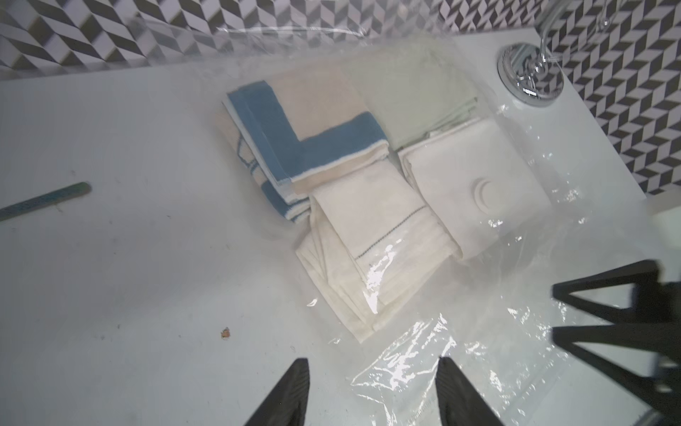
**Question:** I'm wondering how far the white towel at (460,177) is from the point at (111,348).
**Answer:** About 0.492 metres.

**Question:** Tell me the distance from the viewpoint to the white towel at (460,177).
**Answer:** It's roughly 0.386 metres from the lens.

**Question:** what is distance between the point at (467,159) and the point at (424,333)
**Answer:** Somewhere around 0.269 metres.

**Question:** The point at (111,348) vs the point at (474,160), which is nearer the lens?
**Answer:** The point at (111,348) is the nearer one.

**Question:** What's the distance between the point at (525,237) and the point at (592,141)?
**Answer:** They're about 0.321 metres apart.

